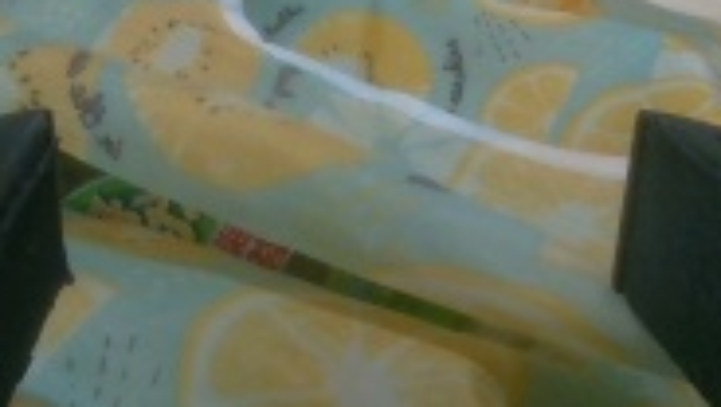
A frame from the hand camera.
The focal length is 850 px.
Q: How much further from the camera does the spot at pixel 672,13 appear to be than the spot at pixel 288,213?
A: around 10.6 centimetres
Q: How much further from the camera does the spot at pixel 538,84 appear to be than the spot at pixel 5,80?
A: around 7.3 centimetres
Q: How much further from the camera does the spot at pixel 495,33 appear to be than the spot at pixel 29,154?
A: around 15.7 centimetres
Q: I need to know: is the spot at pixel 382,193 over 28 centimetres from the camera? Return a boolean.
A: false
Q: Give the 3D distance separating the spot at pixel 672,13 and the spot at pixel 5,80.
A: around 18.9 centimetres
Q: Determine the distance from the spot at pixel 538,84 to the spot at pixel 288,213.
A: around 10.9 centimetres
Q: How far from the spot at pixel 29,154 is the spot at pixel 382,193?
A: around 7.2 centimetres
